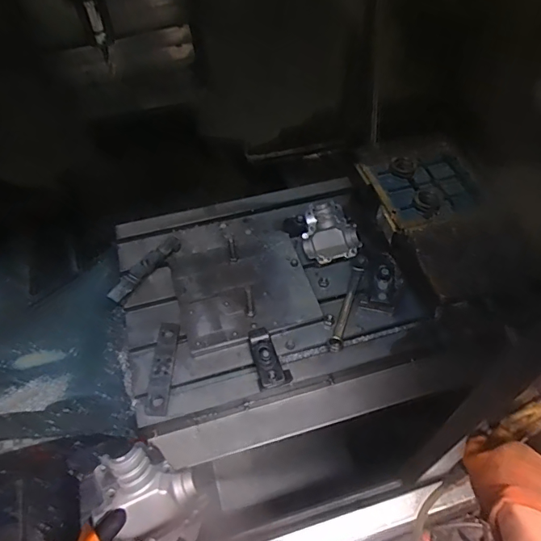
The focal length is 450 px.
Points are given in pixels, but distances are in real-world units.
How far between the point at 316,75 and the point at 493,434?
162.1cm

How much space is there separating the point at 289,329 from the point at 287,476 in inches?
14.62

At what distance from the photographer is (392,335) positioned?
3.248 feet

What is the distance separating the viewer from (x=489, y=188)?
175.2cm

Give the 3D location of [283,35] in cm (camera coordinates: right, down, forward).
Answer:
(4.6, -86.9, 165.8)

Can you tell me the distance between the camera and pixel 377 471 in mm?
1031

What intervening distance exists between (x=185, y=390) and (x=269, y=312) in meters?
0.24

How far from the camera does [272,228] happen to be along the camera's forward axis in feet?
3.82

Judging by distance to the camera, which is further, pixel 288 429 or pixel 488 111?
pixel 488 111

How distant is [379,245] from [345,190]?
189 millimetres

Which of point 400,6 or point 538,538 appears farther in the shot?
point 400,6

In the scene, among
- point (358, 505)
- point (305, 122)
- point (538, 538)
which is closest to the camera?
point (538, 538)

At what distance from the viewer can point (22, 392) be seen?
1.12 meters

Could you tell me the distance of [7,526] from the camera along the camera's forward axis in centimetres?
122.5

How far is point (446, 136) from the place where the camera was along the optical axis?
71.07 inches

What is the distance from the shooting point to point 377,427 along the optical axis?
41.43 inches

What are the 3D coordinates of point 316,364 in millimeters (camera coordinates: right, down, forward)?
(97, 201, 958)

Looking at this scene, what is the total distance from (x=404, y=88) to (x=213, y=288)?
1285mm

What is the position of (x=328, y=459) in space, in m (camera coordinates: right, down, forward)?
(0.137, 0.451, 1.068)

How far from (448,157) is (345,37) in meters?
0.63

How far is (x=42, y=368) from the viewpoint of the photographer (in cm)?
115.7

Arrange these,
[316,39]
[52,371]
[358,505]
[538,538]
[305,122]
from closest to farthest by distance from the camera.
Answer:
[538,538]
[358,505]
[52,371]
[316,39]
[305,122]

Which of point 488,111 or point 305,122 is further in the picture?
point 305,122
